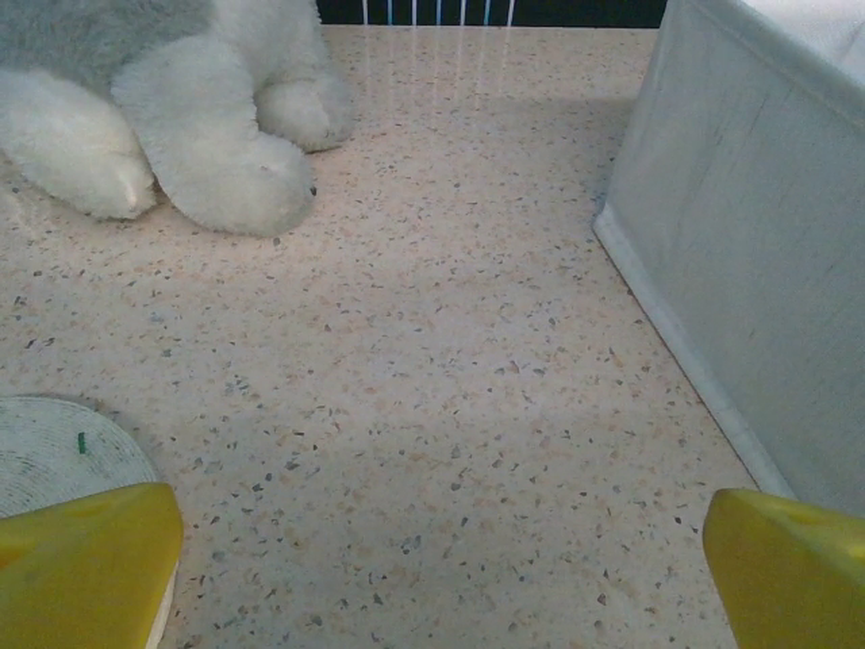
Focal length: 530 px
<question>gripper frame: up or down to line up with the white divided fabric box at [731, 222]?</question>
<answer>up</answer>
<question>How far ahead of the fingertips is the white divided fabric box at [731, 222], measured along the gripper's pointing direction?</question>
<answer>10.0 centimeters</answer>
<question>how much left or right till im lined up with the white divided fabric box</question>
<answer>right: 9.4 centimeters</answer>
